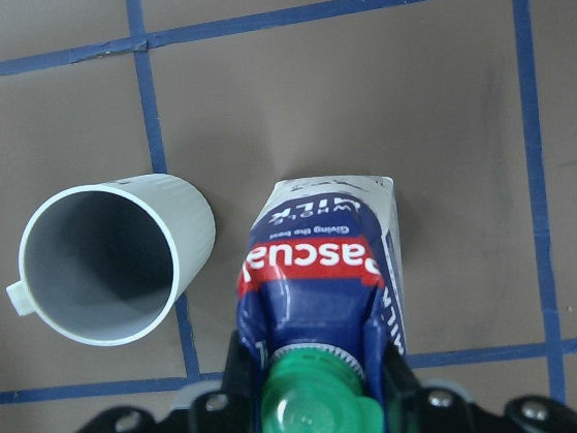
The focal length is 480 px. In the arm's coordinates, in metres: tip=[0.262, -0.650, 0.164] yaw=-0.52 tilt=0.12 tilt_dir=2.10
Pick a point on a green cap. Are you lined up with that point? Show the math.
Green cap: at (312, 394)
Where the gripper would land: (310, 359)
Gap right in the picture ≈ 0.002 m
Gap up in the picture ≈ 0.005 m (measured in the arm's xy plane; from this camera angle, the point appears below the landing spot)
Picture right, in the arm's axes = (cos(yaw), sin(yaw)) = (cos(-0.52), sin(-0.52)) = (0.868, -0.497)
Picture up, in the arm's axes = (-sin(yaw), cos(yaw)) = (0.497, 0.868)
Move = gap right × picture right + gap up × picture up = 0.002 × (0.868, -0.497) + 0.005 × (0.497, 0.868) = (0.004, 0.003) m
Target = tip + move = (0.262, -0.650) + (0.004, 0.003) = (0.266, -0.647) m
Distance to move = √(0.004² + 0.003²) = 0.005 m
Lined up (within 0.02 m)? 0.005 < 0.02, so yes
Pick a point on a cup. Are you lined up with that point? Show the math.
Cup: at (110, 252)
Where the gripper would land: (310, 359)
Gap right in the picture ≈ -0.139 m
Gap up in the picture ≈ 0.009 m
Picture right, in the arm's axes = (cos(yaw), sin(yaw)) = (cos(-0.52), sin(-0.52)) = (0.868, -0.497)
Picture up, in the arm's axes = (-sin(yaw), cos(yaw)) = (0.497, 0.868)
Move = gap right × picture right + gap up × picture up = -0.139 × (0.868, -0.497) + 0.009 × (0.497, 0.868) = (-0.116, 0.077) m
Target = tip + move = (0.262, -0.650) + (-0.116, 0.077) = (0.146, -0.573) m
Distance to move = √((-0.116)² + 0.077²) = 0.139 m
Lined up (within 0.02 m)? 0.139 ≥ 0.02, so no
